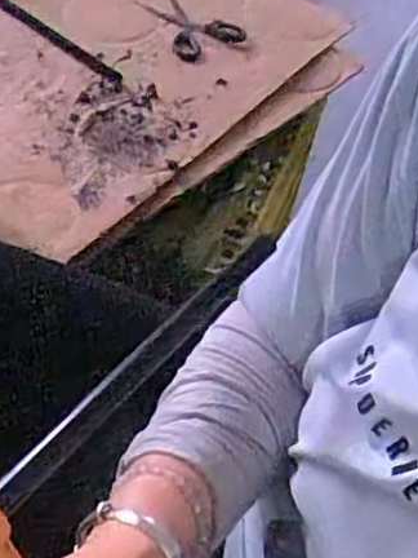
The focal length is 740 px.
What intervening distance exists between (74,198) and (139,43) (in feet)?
0.875

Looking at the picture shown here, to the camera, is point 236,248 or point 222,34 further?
point 222,34

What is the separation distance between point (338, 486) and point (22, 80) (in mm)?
584

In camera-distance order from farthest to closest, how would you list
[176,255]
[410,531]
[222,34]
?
[222,34] → [176,255] → [410,531]

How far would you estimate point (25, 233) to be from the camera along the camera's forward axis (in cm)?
62.3

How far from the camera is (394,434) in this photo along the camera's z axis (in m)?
0.311

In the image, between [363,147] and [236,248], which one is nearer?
[363,147]

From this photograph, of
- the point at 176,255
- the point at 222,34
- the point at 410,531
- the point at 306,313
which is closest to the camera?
the point at 410,531

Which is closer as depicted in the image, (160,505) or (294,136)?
(160,505)

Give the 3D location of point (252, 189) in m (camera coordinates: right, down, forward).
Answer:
(0.042, -0.089, 0.736)

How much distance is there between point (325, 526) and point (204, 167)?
0.441 m

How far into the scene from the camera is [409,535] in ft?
1.008

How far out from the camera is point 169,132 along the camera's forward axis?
0.745 metres

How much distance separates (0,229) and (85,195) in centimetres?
9.0

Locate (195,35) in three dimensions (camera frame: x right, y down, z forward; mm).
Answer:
(-16, -287, 864)

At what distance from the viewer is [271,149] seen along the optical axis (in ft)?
2.527

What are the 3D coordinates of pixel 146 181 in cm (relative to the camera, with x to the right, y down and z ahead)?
(-5.9, -9.2, 69.4)

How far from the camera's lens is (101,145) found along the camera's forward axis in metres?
0.716

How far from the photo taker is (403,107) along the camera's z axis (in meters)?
0.313

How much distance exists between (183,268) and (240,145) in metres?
0.154

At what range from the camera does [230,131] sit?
2.495ft

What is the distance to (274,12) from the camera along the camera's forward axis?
935mm

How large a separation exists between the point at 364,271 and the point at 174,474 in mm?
128
